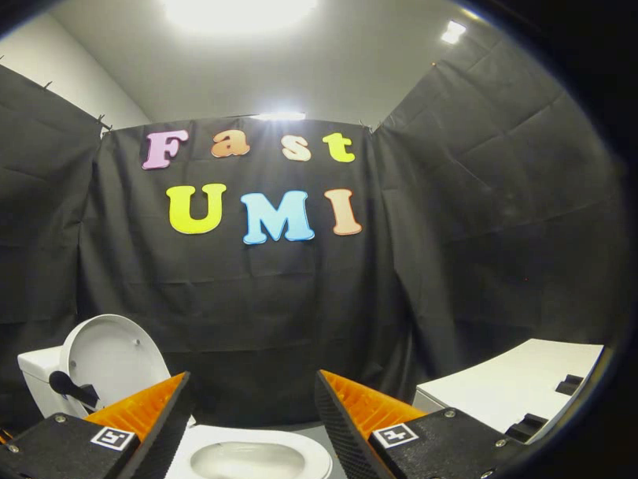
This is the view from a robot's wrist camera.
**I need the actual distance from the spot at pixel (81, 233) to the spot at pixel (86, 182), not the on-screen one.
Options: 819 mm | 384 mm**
384 mm

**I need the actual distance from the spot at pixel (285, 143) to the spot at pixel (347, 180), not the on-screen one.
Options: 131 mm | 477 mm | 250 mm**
477 mm

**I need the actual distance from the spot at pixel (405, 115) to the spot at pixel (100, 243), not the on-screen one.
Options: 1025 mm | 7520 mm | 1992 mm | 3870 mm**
1992 mm

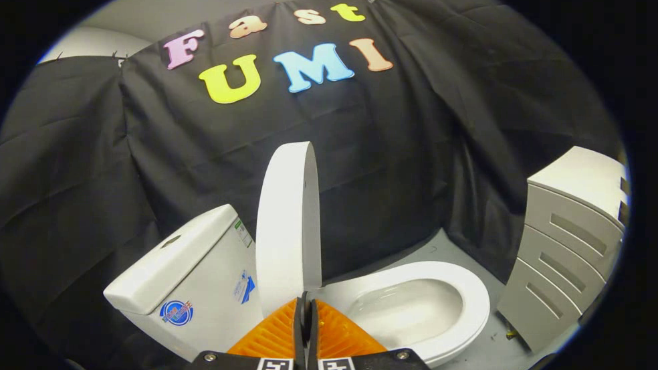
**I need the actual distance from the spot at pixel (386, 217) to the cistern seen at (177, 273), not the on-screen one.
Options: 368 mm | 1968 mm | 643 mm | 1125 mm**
1125 mm

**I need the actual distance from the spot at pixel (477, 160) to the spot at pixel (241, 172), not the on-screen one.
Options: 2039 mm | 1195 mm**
1195 mm

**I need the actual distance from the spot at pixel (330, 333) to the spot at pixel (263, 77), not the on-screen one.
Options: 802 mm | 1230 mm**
1230 mm

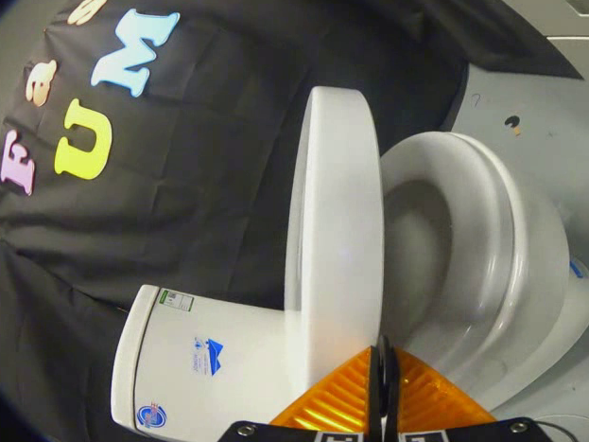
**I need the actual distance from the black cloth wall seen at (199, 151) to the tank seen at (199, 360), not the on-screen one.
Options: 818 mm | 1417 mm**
818 mm

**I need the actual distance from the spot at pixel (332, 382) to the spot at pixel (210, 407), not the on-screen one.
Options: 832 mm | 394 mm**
394 mm

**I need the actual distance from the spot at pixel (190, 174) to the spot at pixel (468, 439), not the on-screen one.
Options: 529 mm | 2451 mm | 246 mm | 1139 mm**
1139 mm

